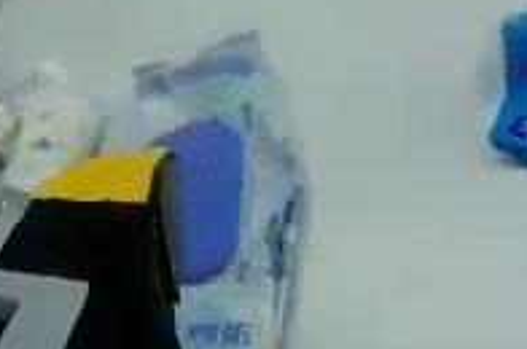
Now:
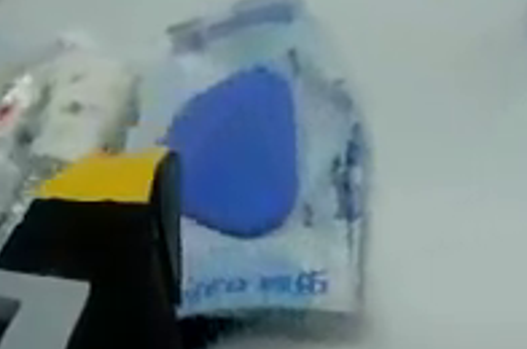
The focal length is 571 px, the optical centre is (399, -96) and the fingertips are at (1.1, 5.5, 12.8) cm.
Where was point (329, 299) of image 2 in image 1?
out of view
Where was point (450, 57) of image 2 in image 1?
[393, 125]
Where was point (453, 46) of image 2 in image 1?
[397, 114]
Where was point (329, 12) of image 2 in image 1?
[286, 66]
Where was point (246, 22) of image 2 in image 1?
[206, 72]
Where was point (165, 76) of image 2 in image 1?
[129, 118]
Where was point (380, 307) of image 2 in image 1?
out of view
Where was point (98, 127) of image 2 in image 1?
[62, 164]
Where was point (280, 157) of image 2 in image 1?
[226, 209]
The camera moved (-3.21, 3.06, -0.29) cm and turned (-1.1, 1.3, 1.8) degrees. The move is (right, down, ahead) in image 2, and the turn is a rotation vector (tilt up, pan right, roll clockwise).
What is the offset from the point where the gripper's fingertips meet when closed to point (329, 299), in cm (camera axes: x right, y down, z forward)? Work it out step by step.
Match in image 1: out of view, so can't triangulate
Depth ≈ 17.9 cm
Right of the camera ≈ -2.7 cm
Down from the camera ≈ 15.2 cm
From the fingertips = (right, down, depth) − fingertips = (-2.7, 15.2, 17.9) − (1.1, 5.5, 12.8) = (-3.8, 9.7, 5.1) cm
Between the fingers? no
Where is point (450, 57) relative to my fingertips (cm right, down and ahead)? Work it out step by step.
Match in image 1: (393, 125)
Lens distortion: large, but it has little effect on this depth
With the camera's turn undone = (393, 125) rotated by (1.1, -1.3, -1.8) degrees = (387, 113)
Parallax in x = 387 − 450 = -63 px
Pixels from centre = 387 − 399 = -12 px
Depth = (focal length × move right − pixels from centre × move ahead) ÷ parallax = (571 × (-3.21) − (-12) × (-0.29)) ÷ (-63) = (-1832.91 − 3.48) ÷ (-63) = -1836.39 ÷ (-63) = 29.1 cm
Right of the camera ≈ 2.6 cm
Down from the camera ≈ 8.1 cm
From the fingertips = (right, down, depth) − fingertips = (2.6, 8.1, 29.1) − (1.1, 5.5, 12.8) = (1.5, 2.6, 16.3) cm
Between the fingers? no
